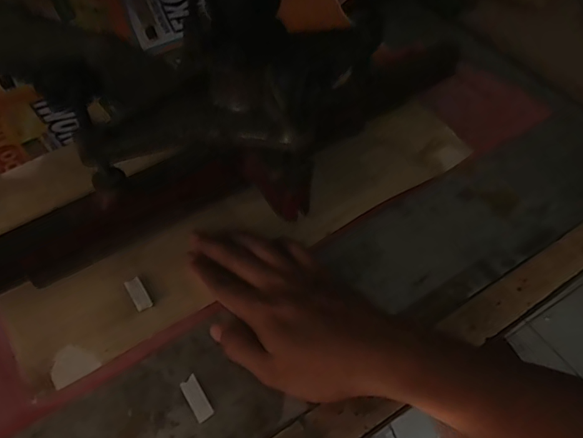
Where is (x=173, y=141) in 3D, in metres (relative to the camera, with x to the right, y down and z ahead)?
(-0.080, -0.052, 0.329)

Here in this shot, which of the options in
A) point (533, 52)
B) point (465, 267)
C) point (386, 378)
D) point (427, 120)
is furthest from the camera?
point (533, 52)

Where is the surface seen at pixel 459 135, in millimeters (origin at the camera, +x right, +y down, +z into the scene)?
(179, -88, 516)

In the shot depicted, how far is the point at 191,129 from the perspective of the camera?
33.1 centimetres

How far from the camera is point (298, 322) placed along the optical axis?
0.325 metres

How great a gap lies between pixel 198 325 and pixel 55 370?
0.104m

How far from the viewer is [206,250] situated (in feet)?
1.286

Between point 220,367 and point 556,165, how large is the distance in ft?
1.260

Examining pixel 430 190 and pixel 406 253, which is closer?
pixel 406 253

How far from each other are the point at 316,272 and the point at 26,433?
225 mm

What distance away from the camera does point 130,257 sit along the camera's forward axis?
39.7cm

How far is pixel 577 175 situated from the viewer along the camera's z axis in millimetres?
476

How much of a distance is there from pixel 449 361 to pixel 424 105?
310mm

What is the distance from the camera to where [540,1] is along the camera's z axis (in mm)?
644

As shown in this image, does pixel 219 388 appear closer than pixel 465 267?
Yes

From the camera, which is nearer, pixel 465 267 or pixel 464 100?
pixel 465 267

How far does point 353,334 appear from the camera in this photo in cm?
31.5

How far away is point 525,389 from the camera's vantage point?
1.073ft

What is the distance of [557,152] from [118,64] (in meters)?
0.433

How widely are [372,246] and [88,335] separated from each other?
0.238 metres

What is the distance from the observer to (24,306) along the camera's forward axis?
1.205ft

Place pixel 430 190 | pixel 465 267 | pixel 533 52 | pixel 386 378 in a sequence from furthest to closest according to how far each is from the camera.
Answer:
pixel 533 52 → pixel 430 190 → pixel 465 267 → pixel 386 378

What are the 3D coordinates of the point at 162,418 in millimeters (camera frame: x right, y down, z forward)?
(-88, 137, 325)
